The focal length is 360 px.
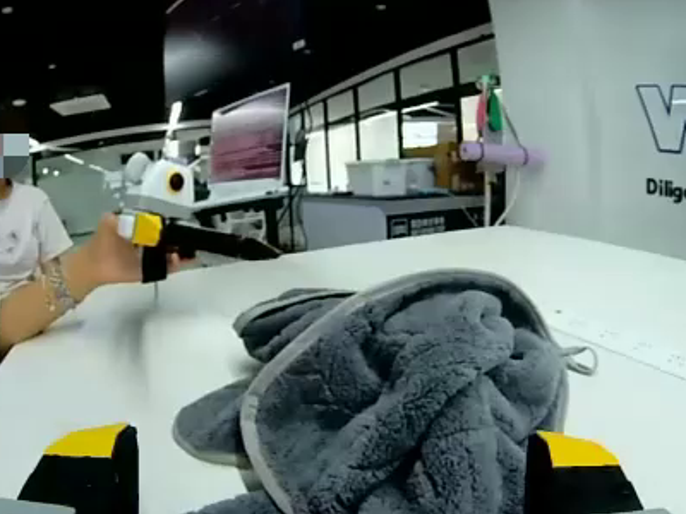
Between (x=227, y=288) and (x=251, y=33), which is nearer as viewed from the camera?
(x=227, y=288)

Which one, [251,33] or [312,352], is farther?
[251,33]

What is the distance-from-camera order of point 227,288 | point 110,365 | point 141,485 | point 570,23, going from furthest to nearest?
point 570,23 → point 227,288 → point 110,365 → point 141,485

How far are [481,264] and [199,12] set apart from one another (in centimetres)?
96.5

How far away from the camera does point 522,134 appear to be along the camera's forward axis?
2.39 meters

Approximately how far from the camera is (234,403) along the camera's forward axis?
204 millimetres

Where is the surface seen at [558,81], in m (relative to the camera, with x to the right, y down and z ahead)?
(1.570, -1.281, 2.074)

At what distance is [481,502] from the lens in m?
0.10

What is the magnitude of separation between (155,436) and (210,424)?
0.04 m

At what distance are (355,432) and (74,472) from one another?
11.6 centimetres

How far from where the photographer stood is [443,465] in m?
0.12

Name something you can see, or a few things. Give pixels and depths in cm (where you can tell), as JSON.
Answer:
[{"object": "towel", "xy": [407, 427], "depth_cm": 13.2}, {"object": "white strip", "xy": [647, 346]}]

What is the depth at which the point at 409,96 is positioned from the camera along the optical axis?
14.008 feet

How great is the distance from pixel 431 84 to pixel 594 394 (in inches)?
172.96

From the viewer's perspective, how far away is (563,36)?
1.93 meters

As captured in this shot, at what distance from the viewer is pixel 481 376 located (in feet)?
0.50

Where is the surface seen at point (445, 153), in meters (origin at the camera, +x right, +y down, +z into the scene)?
(0.824, -0.835, 2.765)

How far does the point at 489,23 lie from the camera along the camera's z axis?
2977 millimetres
